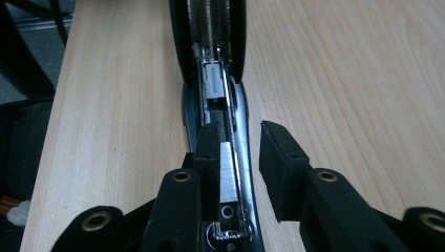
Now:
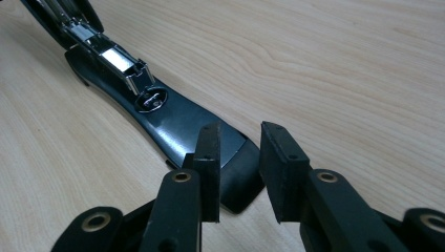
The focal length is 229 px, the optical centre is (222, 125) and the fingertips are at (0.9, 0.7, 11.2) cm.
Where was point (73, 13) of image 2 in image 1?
[221, 38]
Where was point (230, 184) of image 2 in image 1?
out of view
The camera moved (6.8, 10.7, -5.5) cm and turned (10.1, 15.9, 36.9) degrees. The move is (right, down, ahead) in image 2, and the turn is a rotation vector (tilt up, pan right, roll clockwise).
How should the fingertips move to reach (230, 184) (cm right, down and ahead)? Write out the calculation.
Same point in image 1: out of view, so can't triangulate
Depth ≈ 14.0 cm
Right of the camera = (x − centre x) × depth / focal length = (230 − 222) × 14.0 / 229 = 0.5 cm
Down from the camera = (y − centre y) × depth / focal length = (184 − 125) × 14.0 / 229 = 3.6 cm
From the fingertips = (right, down, depth) − fingertips = (0.5, 3.6, 14.0) − (0.9, 0.7, 11.2) = (-0.4, 2.9, 2.8) cm
Is that point where the fingertips would close? no
